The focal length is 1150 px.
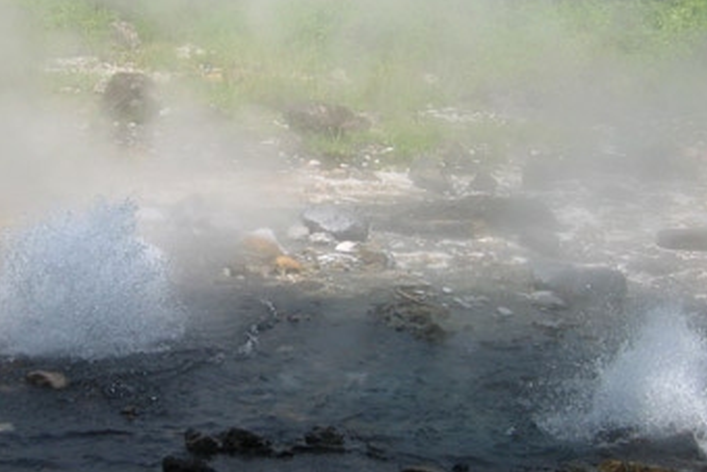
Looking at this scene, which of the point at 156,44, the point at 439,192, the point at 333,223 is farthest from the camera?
the point at 156,44

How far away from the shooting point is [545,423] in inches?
177

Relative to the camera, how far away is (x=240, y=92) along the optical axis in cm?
1035

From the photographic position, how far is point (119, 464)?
397 cm

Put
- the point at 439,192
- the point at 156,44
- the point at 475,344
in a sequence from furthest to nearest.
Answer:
the point at 156,44 > the point at 439,192 > the point at 475,344

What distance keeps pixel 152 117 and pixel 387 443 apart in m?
5.95

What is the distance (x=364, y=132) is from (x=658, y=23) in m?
5.14

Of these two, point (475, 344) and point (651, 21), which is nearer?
point (475, 344)

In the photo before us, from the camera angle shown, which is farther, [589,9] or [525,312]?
[589,9]

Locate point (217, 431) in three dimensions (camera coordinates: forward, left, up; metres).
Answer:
(4.25, 0.50, -0.72)

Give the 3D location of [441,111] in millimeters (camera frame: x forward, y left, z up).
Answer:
(10881, -823, 1171)

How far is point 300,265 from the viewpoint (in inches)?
247

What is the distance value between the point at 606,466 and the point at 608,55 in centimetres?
902

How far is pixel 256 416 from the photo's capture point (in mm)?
4396

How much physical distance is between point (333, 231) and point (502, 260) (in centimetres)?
98

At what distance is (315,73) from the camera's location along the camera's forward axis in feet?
37.1

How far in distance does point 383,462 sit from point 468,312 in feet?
5.78

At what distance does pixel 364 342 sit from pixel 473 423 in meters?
0.89

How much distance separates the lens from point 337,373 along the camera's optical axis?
4.86 meters

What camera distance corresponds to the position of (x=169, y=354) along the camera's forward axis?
492cm

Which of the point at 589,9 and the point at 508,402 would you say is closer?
the point at 508,402

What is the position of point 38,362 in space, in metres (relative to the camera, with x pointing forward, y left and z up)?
(4.75, 1.32, -0.53)

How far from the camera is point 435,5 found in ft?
40.7
